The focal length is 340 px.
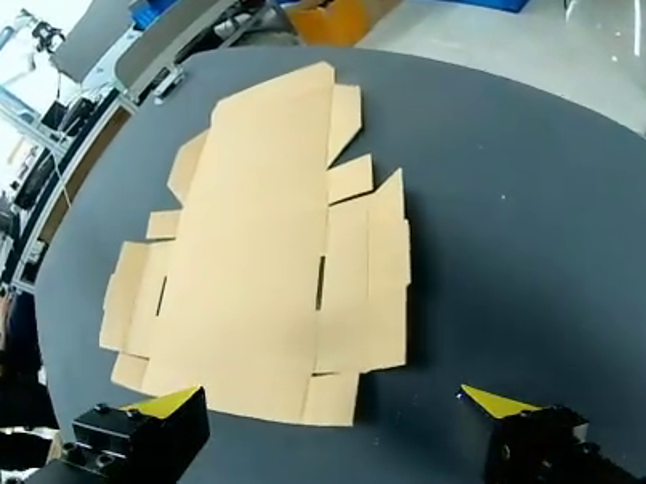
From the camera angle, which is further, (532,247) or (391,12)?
(391,12)

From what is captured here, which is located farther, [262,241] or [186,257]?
[186,257]

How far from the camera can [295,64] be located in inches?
17.10

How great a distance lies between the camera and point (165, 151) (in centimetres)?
48.7

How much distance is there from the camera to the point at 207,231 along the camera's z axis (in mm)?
347

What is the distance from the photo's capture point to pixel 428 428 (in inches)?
7.07

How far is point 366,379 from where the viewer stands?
0.213m

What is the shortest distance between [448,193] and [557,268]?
0.330ft

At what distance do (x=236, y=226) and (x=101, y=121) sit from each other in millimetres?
1246

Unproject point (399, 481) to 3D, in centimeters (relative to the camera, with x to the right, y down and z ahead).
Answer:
(4.8, 15.0, 17.0)

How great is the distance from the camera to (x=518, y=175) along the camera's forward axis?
227mm

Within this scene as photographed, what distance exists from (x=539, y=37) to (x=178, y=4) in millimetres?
1835

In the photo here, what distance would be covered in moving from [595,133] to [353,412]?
297 millimetres

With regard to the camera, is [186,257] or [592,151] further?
[186,257]

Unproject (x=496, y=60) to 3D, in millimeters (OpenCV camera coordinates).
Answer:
(790, -875, 1267)

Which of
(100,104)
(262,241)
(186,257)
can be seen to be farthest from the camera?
(100,104)

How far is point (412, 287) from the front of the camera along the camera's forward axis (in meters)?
0.227

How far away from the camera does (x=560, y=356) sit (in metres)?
0.163

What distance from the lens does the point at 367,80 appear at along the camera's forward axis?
350mm

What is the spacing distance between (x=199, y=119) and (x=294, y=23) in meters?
1.732

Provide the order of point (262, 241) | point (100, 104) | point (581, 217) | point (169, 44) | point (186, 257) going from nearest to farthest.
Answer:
point (581, 217), point (262, 241), point (186, 257), point (100, 104), point (169, 44)

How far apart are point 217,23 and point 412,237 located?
2875 millimetres

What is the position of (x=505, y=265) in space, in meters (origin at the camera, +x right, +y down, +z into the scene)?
(0.123, 0.013, 0.204)
